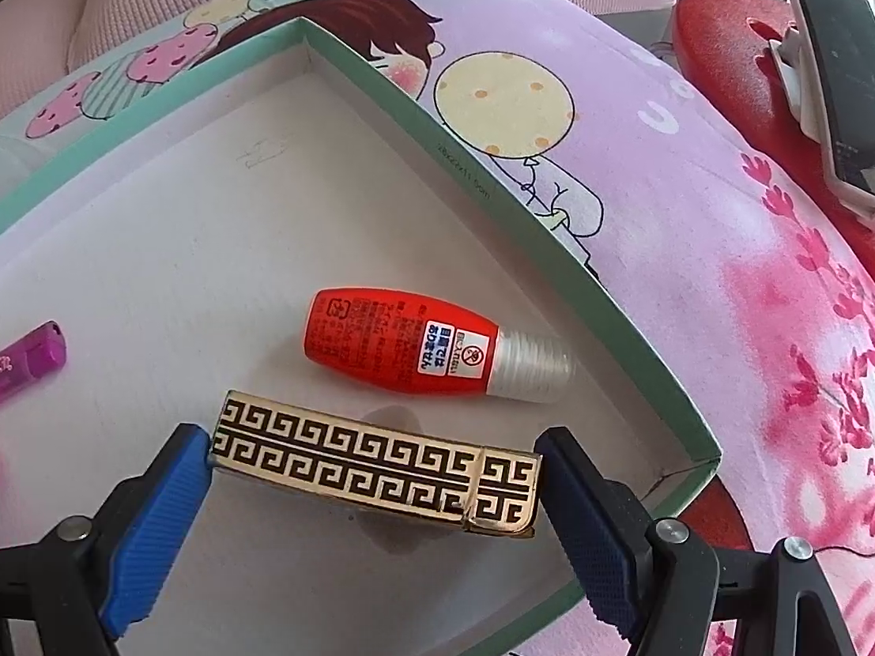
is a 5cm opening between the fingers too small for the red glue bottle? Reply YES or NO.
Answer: NO
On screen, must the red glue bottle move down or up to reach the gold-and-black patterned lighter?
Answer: down
